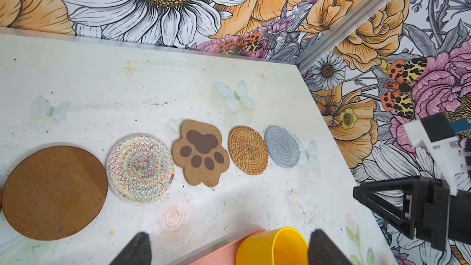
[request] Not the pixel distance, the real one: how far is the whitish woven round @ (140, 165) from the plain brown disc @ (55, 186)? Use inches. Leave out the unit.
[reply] 4
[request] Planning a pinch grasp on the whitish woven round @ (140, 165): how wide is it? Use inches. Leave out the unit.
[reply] 4
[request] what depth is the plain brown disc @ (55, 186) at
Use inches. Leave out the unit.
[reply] 12
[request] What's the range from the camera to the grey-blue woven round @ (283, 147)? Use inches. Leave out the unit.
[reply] 23
